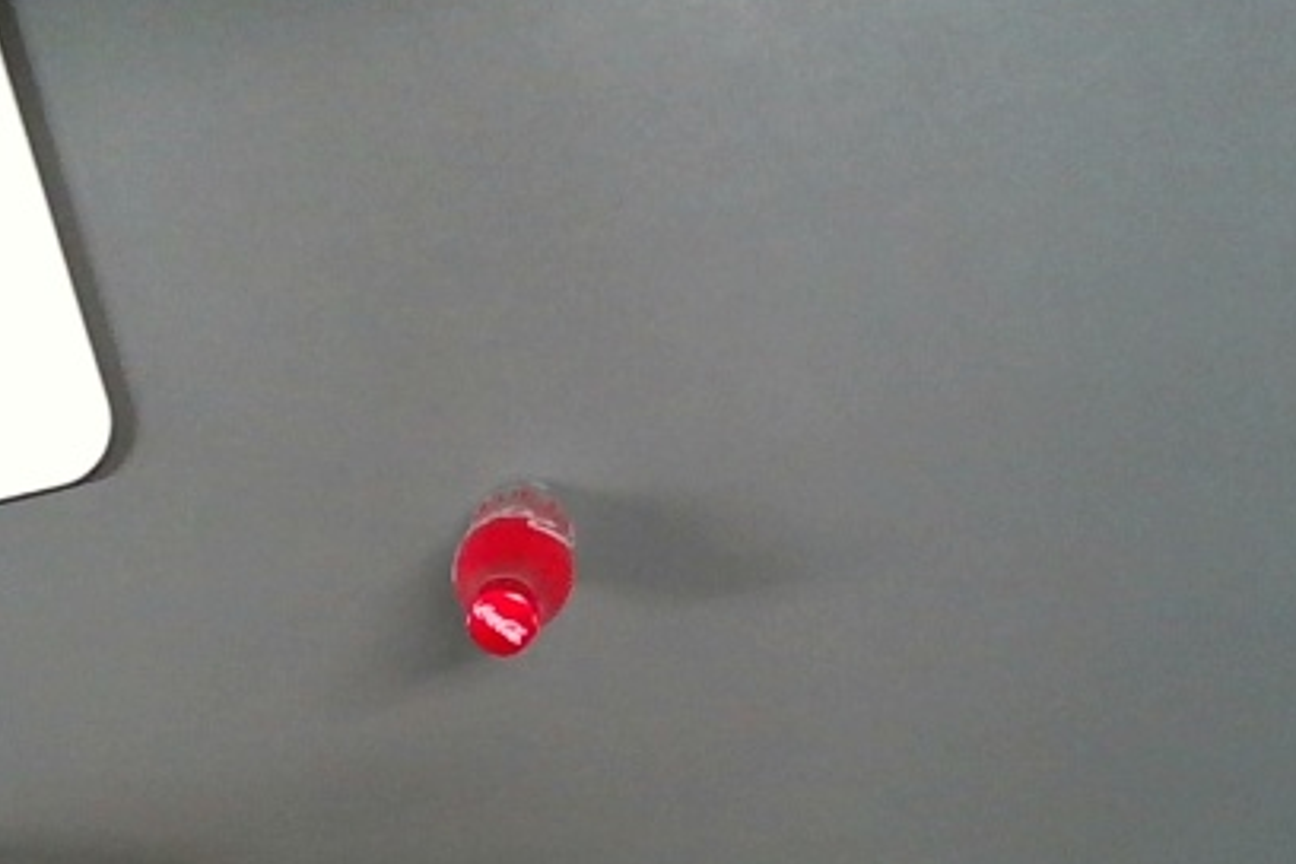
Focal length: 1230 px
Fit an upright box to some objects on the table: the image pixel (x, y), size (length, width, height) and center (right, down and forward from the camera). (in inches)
- red bottle: [513, 570]; [1.9, 1.5, 6.4]; [-2.3, 2.2, 21.4] in

